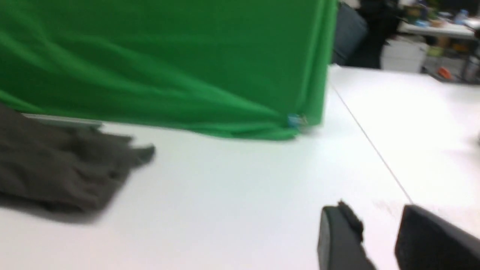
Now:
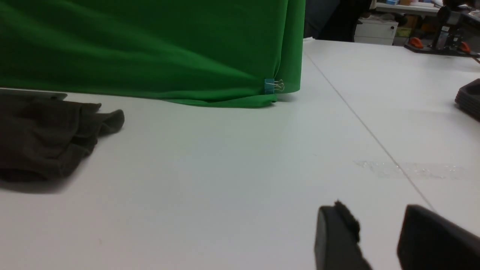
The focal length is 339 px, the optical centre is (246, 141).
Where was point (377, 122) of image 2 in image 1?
[399, 160]
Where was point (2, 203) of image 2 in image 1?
[45, 233]
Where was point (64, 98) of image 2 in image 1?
[102, 129]
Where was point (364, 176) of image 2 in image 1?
[382, 219]
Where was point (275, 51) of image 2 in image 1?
[298, 89]
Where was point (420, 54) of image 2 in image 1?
[448, 86]
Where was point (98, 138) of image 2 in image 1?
[131, 171]
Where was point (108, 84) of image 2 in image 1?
[141, 115]
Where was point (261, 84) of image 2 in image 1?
[284, 119]
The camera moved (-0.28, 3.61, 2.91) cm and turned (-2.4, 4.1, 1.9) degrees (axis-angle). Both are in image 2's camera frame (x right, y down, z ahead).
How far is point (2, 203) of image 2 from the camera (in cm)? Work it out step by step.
Match in image 1: (45, 233)
Lens distortion: small
With the camera's turn undone = (45, 233) rotated by (2.4, -4.1, -1.9) degrees = (16, 229)
Disparity in y = 229 − 203 = 26 px
Pixels from centre = 229 − 141 = 88 px
Depth = (focal length × move down − pixels from centre × move ahead) / disparity = (339 × 3.61 − 88 × 2.91) / 26 = (1223.79 − 256.08) / 26 = 967.71 / 26 = 37.2 cm
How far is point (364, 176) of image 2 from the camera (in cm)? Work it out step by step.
Match in image 1: (382, 219)
Lens distortion: small
With the camera's turn undone = (382, 219) rotated by (2.4, -4.1, -1.9) degrees = (356, 198)
Disparity in y = 198 − 176 = 22 px
Pixels from centre = 198 − 141 = 57 px
Depth = (focal length × move down − pixels from centre × move ahead) / disparity = (339 × 3.61 − 57 × 2.91) / 22 = (1223.79 − 165.87) / 22 = 1057.92 / 22 = 48.1 cm
